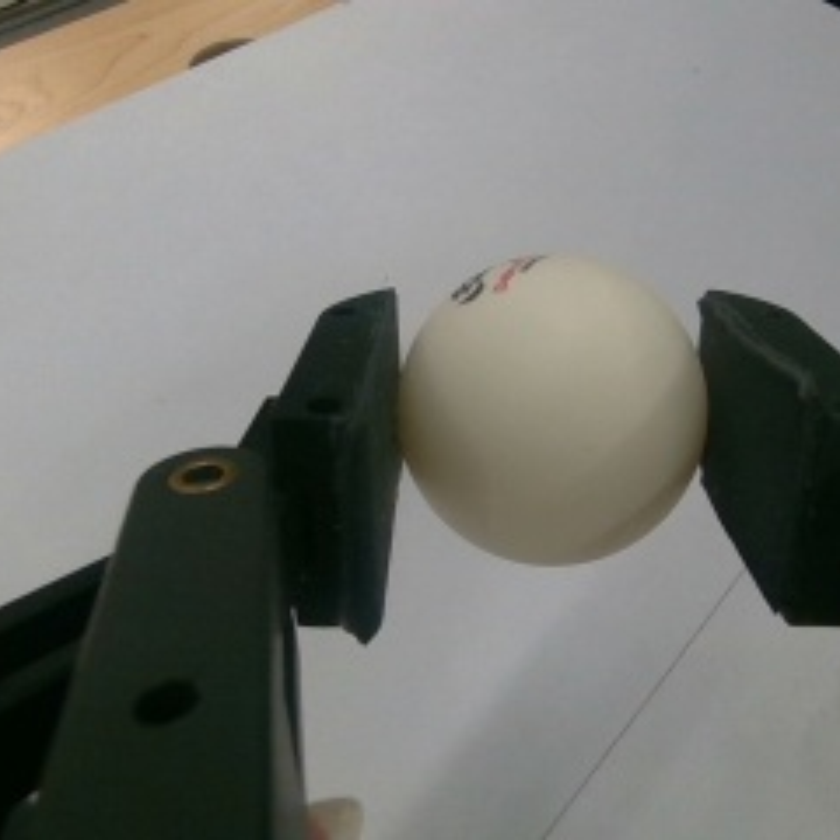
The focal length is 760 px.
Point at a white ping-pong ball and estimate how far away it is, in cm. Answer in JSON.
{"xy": [530, 456], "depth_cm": 9.5}
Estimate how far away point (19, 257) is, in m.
0.258
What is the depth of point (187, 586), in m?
0.062
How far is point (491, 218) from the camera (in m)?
0.289
